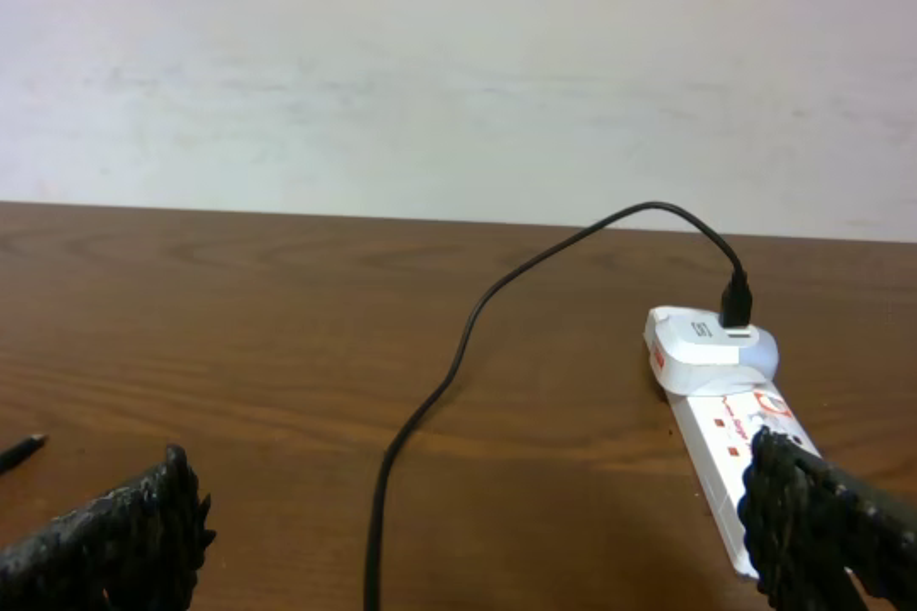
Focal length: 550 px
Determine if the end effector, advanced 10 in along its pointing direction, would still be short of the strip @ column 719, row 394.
No.

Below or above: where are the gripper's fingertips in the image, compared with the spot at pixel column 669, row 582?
Above.

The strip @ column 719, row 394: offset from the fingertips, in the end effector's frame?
Right 154 mm, down 116 mm, forward 206 mm.

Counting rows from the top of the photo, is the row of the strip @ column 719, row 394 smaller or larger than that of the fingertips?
Smaller.

